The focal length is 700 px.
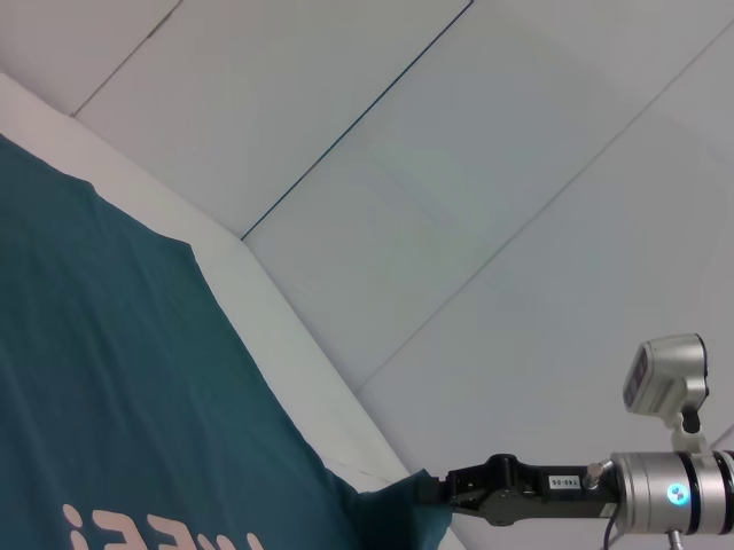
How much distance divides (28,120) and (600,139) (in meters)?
0.729

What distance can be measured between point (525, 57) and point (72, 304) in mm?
809

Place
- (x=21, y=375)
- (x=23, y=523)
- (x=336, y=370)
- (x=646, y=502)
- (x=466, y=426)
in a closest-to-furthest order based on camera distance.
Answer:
(x=23, y=523) → (x=21, y=375) → (x=646, y=502) → (x=466, y=426) → (x=336, y=370)

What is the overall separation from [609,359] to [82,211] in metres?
0.632

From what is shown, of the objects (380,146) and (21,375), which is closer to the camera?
(21,375)

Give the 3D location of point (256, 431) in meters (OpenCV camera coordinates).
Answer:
(-0.090, 0.132, 0.607)

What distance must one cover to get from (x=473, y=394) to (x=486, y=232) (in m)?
0.239

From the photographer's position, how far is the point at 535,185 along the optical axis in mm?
1004

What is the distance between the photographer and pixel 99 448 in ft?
1.317

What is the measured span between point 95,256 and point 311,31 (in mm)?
580

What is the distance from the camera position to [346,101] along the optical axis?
1.165 m

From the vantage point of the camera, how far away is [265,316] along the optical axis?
3.105ft

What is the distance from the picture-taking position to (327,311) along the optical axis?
110.2cm

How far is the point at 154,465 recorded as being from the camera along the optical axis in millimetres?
433

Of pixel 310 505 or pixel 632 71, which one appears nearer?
pixel 310 505

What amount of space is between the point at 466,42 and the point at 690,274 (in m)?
0.521

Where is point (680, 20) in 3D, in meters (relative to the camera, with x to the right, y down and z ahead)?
(0.444, -0.360, 0.976)

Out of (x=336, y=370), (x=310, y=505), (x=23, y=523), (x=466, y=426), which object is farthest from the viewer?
(x=336, y=370)

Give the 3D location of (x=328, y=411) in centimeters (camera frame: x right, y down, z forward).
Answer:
(-3.7, 15.9, 84.0)

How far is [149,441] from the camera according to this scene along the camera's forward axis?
17.74 inches

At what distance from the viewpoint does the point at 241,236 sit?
122.2 centimetres

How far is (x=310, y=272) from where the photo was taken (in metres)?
1.143

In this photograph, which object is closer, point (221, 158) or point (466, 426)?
point (466, 426)
